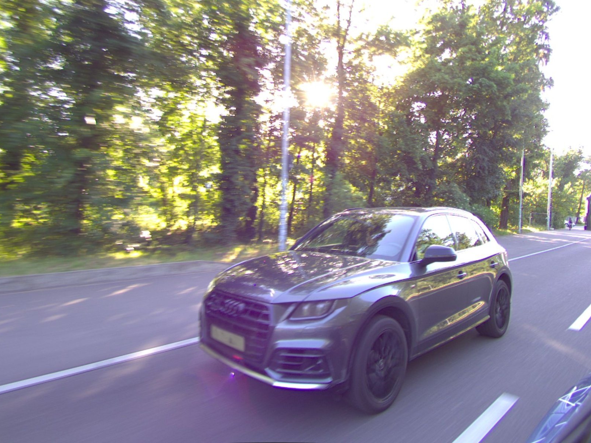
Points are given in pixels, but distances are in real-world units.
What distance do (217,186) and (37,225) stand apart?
682 cm

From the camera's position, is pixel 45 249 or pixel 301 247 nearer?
pixel 301 247

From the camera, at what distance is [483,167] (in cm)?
2717

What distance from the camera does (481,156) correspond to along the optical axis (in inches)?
1020

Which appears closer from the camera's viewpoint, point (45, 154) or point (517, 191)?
point (45, 154)

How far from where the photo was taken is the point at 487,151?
26.1m

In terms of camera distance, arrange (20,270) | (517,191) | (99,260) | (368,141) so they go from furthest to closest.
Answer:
(517,191), (368,141), (99,260), (20,270)

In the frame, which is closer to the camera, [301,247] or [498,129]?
[301,247]

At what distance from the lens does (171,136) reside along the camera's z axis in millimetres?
16923

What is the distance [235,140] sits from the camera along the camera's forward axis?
13.4m

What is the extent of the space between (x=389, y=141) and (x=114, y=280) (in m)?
19.8

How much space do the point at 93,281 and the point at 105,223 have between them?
1.54 m

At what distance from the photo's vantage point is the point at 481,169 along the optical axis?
27.7 meters

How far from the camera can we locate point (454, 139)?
28.4 metres

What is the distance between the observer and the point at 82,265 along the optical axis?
833 cm

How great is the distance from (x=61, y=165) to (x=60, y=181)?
385 millimetres

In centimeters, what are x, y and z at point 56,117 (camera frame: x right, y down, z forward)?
(-572, -239, 846)

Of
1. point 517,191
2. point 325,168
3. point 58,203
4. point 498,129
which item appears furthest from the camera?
point 517,191

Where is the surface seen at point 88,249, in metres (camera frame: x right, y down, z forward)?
(-5.34, 0.68, 9.18)

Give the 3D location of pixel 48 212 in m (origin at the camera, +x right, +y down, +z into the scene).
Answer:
(-6.37, -0.22, 9.10)

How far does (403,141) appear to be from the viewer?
21.3 meters

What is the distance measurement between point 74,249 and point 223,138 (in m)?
6.83

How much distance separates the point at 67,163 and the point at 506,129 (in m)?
28.6
